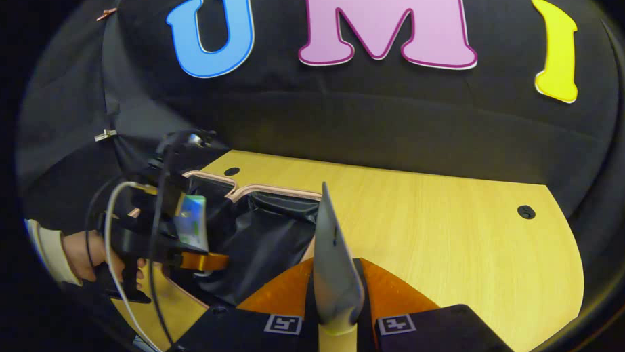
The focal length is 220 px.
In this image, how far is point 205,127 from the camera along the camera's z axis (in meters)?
0.710

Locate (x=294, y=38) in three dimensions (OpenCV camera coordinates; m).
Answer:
(-0.048, -0.333, 0.383)

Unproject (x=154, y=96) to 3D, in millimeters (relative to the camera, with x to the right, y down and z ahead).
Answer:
(-632, -333, 634)

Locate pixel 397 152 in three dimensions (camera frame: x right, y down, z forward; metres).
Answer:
(0.215, -0.067, 0.518)

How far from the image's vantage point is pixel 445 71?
325 millimetres

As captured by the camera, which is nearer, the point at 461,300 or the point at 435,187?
the point at 461,300

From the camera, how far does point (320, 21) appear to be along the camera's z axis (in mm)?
338

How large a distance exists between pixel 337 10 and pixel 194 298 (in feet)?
2.113

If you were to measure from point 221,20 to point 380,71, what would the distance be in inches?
16.62

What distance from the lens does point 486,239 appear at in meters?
0.317

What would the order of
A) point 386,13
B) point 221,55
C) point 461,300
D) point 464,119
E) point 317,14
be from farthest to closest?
point 221,55
point 464,119
point 317,14
point 386,13
point 461,300

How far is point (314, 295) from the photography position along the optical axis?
93 millimetres

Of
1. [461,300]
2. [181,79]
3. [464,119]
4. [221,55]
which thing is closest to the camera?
[461,300]

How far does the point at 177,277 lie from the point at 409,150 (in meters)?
0.609

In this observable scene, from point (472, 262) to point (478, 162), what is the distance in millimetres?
297

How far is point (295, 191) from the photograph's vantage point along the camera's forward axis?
0.433 metres

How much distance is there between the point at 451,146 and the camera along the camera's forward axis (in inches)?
17.35

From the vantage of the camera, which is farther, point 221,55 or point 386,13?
point 221,55

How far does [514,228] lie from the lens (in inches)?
12.24

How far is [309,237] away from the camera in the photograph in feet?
1.304

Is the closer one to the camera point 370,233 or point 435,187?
point 370,233

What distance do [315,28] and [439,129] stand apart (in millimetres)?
370

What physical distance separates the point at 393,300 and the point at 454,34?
46.9 cm
